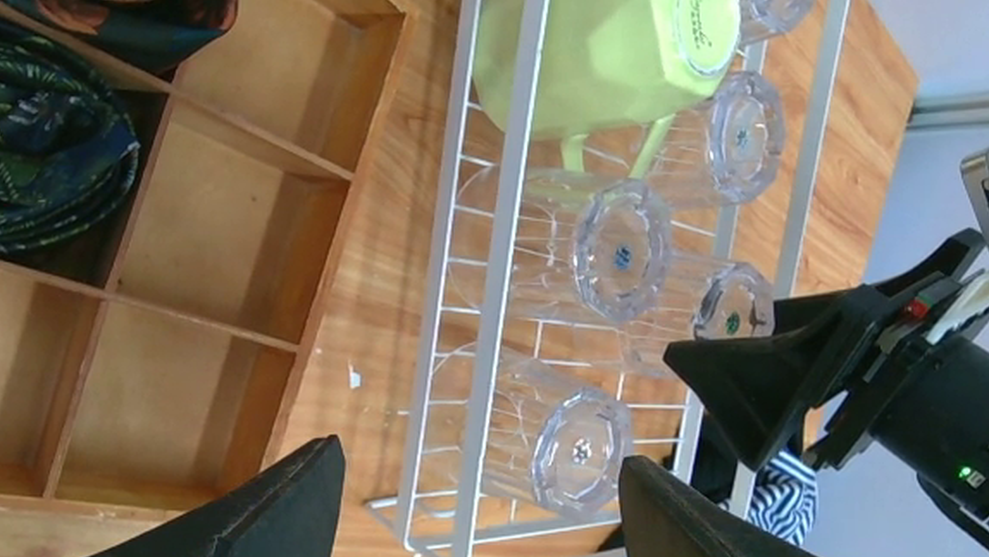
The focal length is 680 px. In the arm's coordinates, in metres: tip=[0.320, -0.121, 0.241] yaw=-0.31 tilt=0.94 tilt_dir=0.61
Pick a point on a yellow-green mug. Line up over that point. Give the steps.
Yellow-green mug: at (641, 31)
Where the gripper would land: (186, 347)
Offset right in the image ≈ 0.140 m
Offset up in the image ≈ 0.136 m
Image right, in the arm's axes = (cos(yaw), sin(yaw)) = (cos(-0.31), sin(-0.31)) = (0.952, -0.305)
Image up, in the arm's axes = (-sin(yaw), cos(yaw)) = (0.305, 0.952)
Move = offset right × image right + offset up × image up = 0.140 × (0.952, -0.305) + 0.136 × (0.305, 0.952) = (0.175, 0.087) m
New position = tip + move = (0.320, -0.121) + (0.175, 0.087) = (0.495, -0.034) m
Distance to move = √(0.175² + 0.087²) = 0.195 m
Lined up before the move (within 0.02 m)? 0.195 ≥ 0.02, so no
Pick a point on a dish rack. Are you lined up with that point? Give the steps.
Dish rack: at (428, 518)
Where the gripper would land: (186, 347)
Offset right in the image ≈ 0.147 m
Offset up in the image ≈ -0.123 m
Image right, in the arm's axes = (cos(yaw), sin(yaw)) = (cos(-0.31), sin(-0.31)) = (0.952, -0.305)
Image up, in the arm's axes = (-sin(yaw), cos(yaw)) = (0.305, 0.952)
Move = offset right × image right + offset up × image up = 0.147 × (0.952, -0.305) + (-0.123) × (0.305, 0.952) = (0.102, -0.162) m
New position = tip + move = (0.320, -0.121) + (0.102, -0.162) = (0.422, -0.283) m
Distance to move = √(0.102² + (-0.162)²) = 0.191 m
Lined up (within 0.02 m)? 0.191 ≥ 0.02, so no
